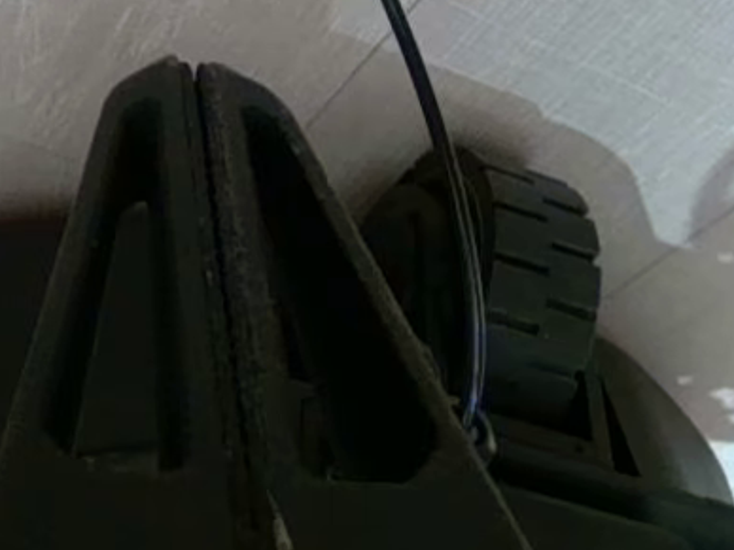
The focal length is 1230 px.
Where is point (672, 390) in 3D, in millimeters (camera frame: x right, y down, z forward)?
(158, 60, 726)

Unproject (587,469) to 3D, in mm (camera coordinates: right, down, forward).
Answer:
(78, 72, 502)

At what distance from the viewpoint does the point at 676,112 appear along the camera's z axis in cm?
57.5

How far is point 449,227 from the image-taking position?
0.535 m

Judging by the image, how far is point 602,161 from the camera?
60.4cm

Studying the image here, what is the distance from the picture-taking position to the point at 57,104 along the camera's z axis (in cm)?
56.3

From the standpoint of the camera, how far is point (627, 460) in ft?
1.877

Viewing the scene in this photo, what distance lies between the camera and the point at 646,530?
488 mm

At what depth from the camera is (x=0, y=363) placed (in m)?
0.515

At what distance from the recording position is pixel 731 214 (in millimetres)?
621

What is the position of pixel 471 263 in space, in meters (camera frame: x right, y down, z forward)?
(0.039, -0.006, 0.521)

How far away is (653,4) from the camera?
0.535 metres
